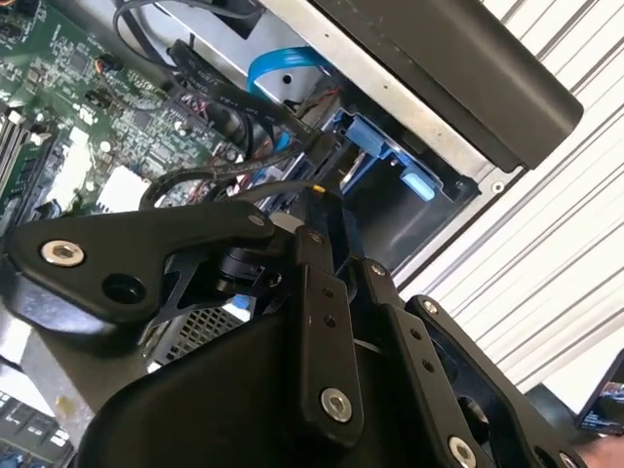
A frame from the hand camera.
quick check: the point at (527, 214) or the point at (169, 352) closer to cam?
point at (169, 352)

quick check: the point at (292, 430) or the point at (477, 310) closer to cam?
point at (292, 430)

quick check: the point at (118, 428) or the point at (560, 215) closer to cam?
point at (118, 428)

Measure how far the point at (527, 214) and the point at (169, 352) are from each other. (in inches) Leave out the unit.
11.9

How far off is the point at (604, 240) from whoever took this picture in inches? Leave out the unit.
13.1

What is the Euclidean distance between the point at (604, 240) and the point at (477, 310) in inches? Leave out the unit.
4.9

